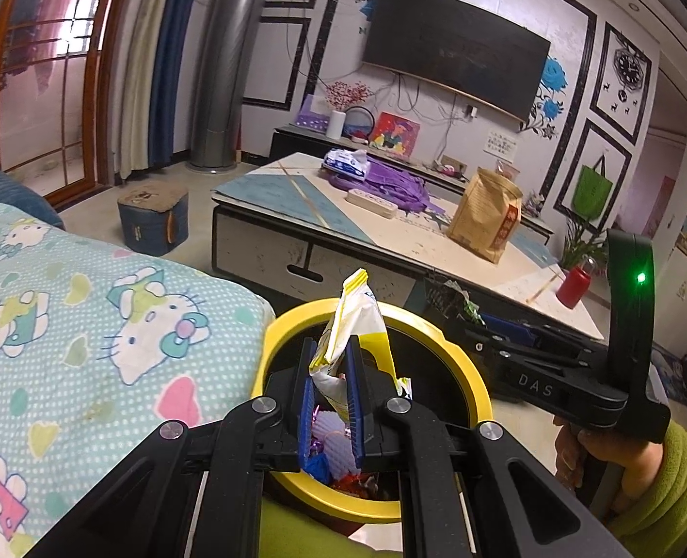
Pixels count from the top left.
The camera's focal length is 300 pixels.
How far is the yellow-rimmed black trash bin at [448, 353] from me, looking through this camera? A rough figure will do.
roughly 0.36m
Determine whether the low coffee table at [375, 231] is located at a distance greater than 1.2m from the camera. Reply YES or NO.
NO
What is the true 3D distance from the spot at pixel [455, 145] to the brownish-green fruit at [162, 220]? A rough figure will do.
I can't spot any brownish-green fruit.
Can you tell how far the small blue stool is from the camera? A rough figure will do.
roughly 1.02m
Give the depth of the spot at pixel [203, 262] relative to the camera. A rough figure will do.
roughly 1.18m
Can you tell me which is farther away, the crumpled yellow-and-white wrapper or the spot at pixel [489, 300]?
the spot at pixel [489, 300]
